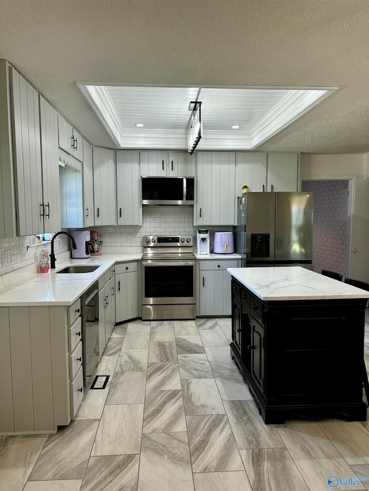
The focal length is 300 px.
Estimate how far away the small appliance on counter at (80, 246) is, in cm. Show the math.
Opposite edges: (81, 230), (80, 258)
Actual size: about 37.1 cm
Size in pixels = sqrt((81 - 80)^2 + (258 - 230)^2) = 28 px
Depth = focal length * actual size / size in pixels = 300 * 37.1 / 28 = 397.5 cm
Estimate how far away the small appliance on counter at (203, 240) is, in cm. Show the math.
Opposite edges: (203, 229), (203, 254)
Actual size: about 38.3 cm
Size in pixels = 254 - 229 = 25 px
Depth = focal length * actual size / size in pixels = 300 * 38.3 / 25 = 459.6 cm
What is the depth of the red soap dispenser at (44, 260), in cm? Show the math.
Opposite edges: (44, 249), (43, 273)
Actual size: about 22.5 cm
Size in pixels = sqrt((44 - 43)^2 + (273 - 249)^2) = 24 px
Depth = focal length * actual size / size in pixels = 300 * 22.5 / 24 = 281.2 cm
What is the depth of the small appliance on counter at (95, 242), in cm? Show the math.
Opposite edges: (94, 230), (91, 255)
Actual size: about 36.2 cm
Size in pixels = sqrt((94 - 91)^2 + (255 - 230)^2) = 25 px
Depth = focal length * actual size / size in pixels = 300 * 36.2 / 25 = 434.4 cm
